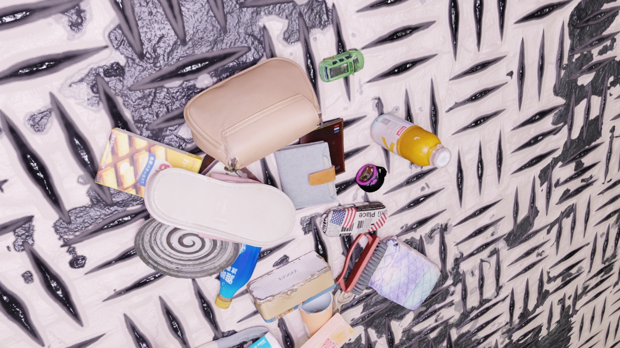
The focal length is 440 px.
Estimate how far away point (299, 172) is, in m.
0.82
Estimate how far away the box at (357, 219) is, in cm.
95.9
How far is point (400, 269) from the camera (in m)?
1.04
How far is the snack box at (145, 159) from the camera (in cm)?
69.0
